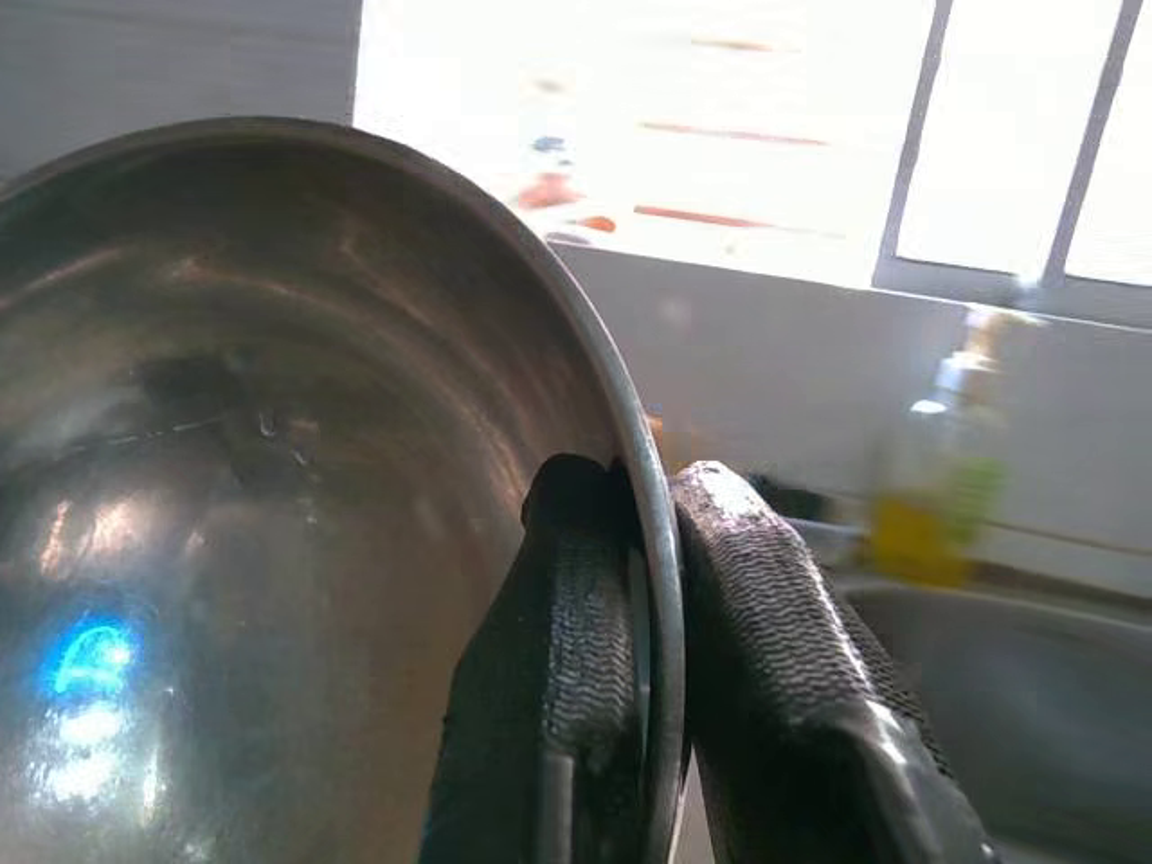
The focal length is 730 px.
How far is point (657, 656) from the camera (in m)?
0.070
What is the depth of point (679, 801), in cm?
7.1
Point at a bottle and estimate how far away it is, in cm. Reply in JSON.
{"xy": [942, 481], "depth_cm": 48.6}
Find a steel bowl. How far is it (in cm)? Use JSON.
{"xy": [297, 364], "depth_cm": 13.7}
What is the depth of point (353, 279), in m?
0.129
